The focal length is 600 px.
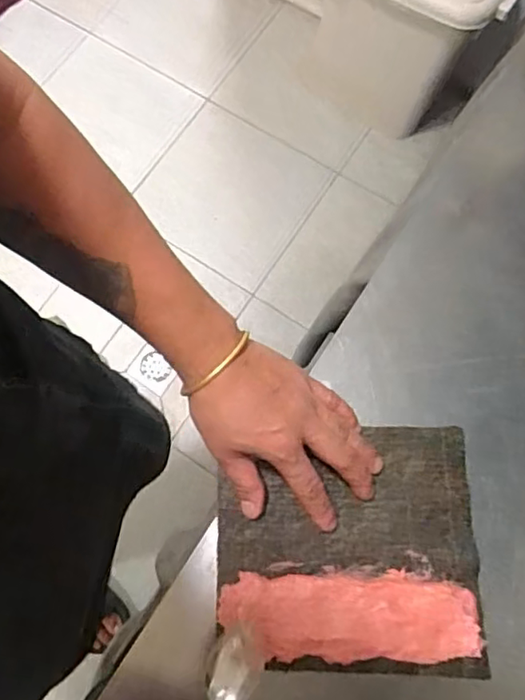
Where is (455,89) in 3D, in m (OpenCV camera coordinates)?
(0.440, -0.615, 1.461)

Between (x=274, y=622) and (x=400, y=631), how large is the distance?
0.301ft

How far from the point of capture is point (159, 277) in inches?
16.26

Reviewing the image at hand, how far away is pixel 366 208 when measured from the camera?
1437mm

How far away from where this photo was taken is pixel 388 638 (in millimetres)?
465

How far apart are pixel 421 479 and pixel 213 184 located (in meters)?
1.11

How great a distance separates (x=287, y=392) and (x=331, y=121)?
1298 millimetres

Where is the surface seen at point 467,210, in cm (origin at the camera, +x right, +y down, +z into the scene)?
(21.0, -14.9, 66.5)

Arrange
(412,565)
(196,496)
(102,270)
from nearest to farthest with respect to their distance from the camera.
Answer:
1. (102,270)
2. (412,565)
3. (196,496)

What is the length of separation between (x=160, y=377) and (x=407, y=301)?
857 mm

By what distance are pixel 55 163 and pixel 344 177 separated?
48.77 inches

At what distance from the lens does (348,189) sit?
4.867 ft

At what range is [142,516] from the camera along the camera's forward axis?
1.22 metres

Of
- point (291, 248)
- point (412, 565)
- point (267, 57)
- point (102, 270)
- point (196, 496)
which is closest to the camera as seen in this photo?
point (102, 270)

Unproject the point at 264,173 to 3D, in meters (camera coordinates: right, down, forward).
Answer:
(-0.006, -0.447, 1.495)

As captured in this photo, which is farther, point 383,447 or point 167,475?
point 167,475

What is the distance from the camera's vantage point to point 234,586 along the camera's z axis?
46.8cm

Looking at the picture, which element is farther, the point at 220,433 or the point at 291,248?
the point at 291,248

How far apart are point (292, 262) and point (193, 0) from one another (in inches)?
32.25

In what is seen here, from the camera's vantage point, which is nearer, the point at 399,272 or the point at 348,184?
the point at 399,272

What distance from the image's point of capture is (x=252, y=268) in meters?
1.39

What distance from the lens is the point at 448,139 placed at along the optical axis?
1474 millimetres

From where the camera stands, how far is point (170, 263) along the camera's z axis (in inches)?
16.50
